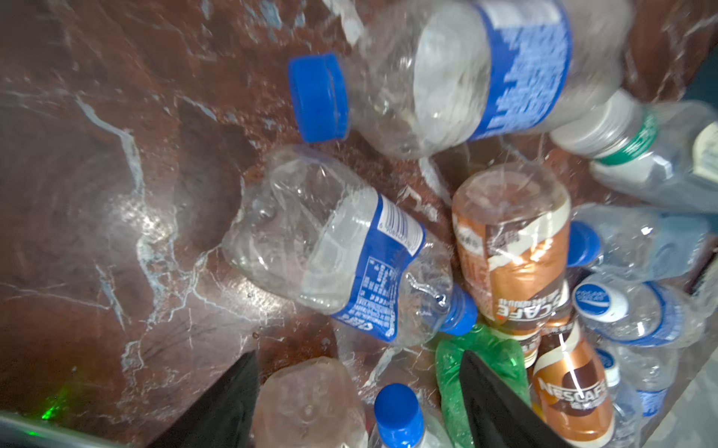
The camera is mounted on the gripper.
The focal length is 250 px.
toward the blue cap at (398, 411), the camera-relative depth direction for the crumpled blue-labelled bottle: farther
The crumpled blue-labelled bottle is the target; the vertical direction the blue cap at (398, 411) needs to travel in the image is up.
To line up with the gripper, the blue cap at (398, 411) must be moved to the left in this image.
